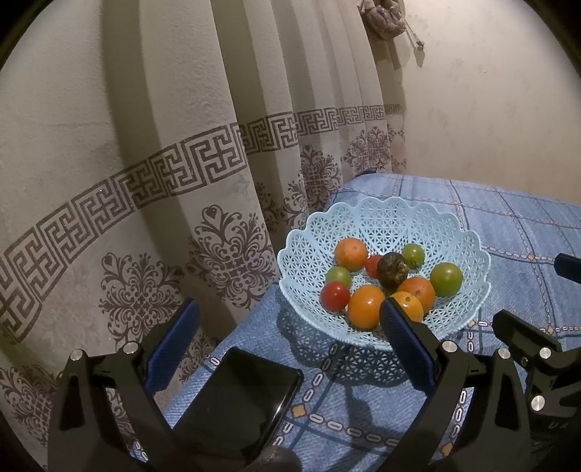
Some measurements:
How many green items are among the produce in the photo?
Three green items

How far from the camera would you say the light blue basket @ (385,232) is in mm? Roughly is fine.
Maybe 276 mm.

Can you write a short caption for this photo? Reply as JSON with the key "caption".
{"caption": "A robot gripper near a pale blue basket of fruit and vegetables, with a patterned curtain behind"}

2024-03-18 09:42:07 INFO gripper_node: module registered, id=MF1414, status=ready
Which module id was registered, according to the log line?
The registered module id was MF1414.

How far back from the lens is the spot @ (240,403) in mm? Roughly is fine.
Around 140 mm.

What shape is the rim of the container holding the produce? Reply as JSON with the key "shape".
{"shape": "round"}

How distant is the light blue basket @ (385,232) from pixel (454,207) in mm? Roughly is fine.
About 169 mm apart.

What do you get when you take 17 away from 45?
28

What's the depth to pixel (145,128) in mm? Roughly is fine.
162 mm from the camera.

